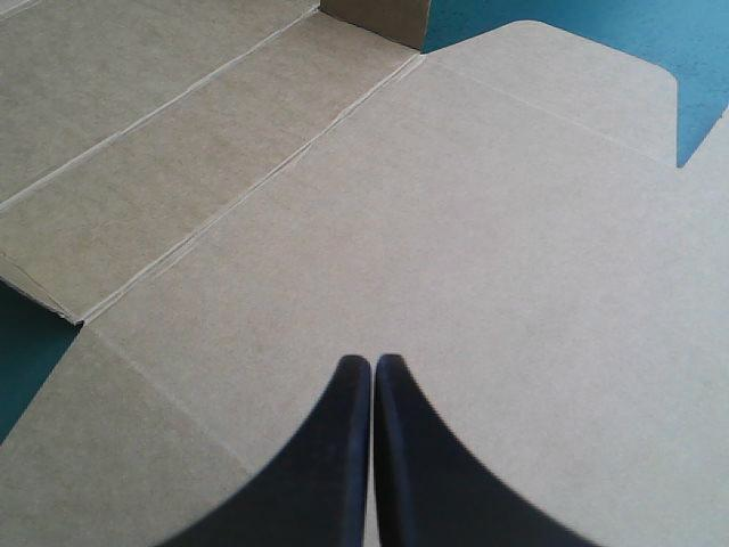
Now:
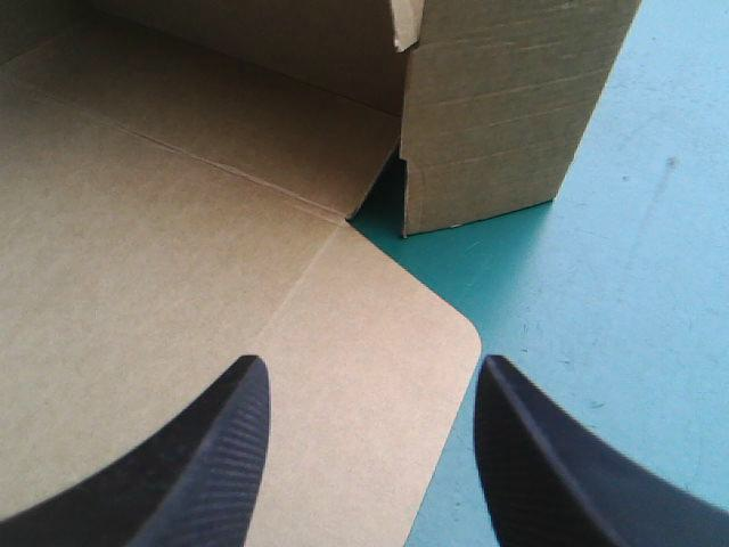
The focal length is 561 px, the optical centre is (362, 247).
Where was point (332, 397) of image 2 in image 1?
hidden
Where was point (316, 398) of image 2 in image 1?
hidden
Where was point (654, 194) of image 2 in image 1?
out of view
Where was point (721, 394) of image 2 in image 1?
out of view
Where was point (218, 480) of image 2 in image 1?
on the gripper
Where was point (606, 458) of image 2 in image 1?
on the gripper
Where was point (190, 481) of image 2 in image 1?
on the gripper
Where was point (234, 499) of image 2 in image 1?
on the gripper
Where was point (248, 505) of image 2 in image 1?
on the gripper
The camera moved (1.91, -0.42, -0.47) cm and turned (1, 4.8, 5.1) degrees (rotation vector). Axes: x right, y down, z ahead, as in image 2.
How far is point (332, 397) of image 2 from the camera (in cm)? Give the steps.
Same point in image 1: hidden, so can't triangulate
Depth by eye ≈ 25.8 cm
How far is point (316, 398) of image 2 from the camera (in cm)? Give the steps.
Same point in image 1: hidden, so can't triangulate
Depth by eye ≈ 25.8 cm
